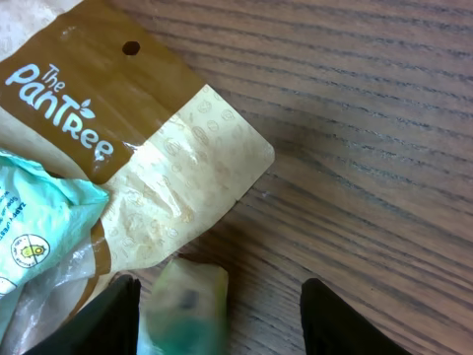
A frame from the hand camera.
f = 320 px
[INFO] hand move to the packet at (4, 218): 78 mm to the left, 12 mm up, 22 mm forward
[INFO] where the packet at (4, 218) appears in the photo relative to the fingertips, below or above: above
